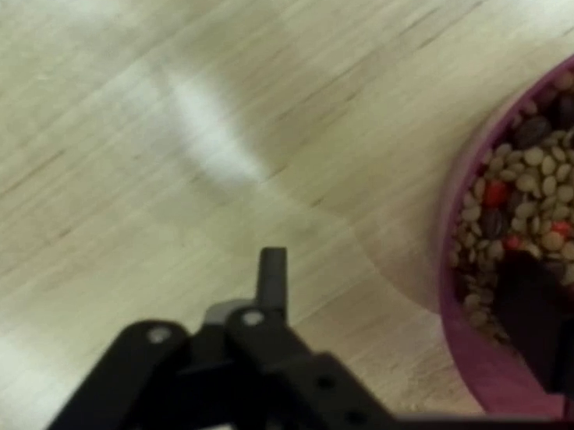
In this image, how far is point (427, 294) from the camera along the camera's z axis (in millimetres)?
188

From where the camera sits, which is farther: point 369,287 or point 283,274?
point 369,287

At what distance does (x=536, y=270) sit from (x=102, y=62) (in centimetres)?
13.4

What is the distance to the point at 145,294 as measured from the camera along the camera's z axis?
188mm

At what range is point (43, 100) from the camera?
0.172 m

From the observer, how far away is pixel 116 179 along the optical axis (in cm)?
17.8

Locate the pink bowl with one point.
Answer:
(496, 378)

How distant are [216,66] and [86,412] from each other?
109 mm

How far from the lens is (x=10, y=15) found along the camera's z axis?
6.53 inches

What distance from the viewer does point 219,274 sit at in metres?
0.186

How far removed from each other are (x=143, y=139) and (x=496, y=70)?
10.7cm

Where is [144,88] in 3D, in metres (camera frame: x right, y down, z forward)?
(-0.042, -0.038, 0.171)

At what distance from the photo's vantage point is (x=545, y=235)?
157mm

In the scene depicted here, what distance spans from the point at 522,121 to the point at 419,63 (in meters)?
0.035

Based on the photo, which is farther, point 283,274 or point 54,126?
point 54,126

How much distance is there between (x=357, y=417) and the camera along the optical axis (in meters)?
0.085

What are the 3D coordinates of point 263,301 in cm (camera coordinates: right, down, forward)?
(-0.5, 2.0, 13.0)

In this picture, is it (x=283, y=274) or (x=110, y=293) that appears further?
(x=110, y=293)
